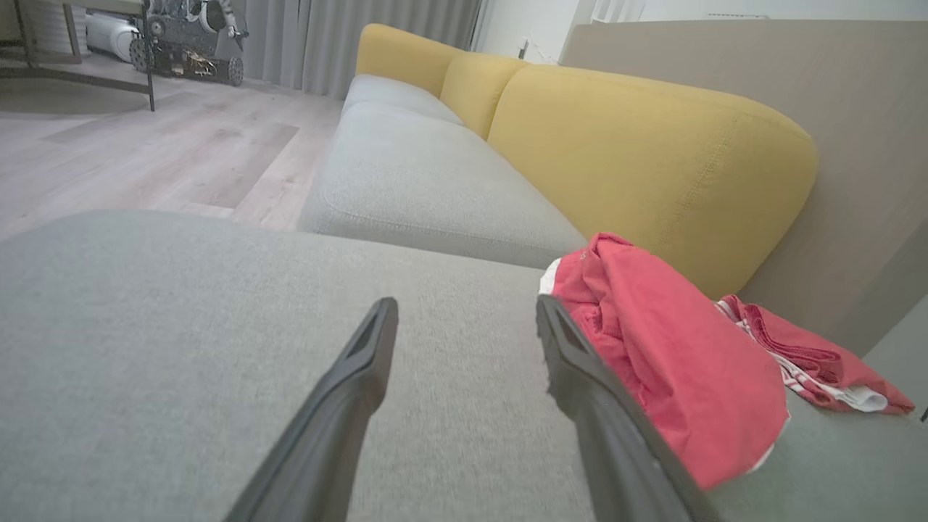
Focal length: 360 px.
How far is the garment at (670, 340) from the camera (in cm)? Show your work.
Physical size ≈ 19.8 cm
Opposite edges: (590, 242), (765, 457)
Size in the image = √((765 − 590)² + (457 − 242)²) = 277 px
Depth = focal length × physical size ÷ size in the image = 360 × 19.8 ÷ 277 = 25.7 cm
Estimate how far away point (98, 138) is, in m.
1.233
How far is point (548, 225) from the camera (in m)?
0.700
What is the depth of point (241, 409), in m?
0.193
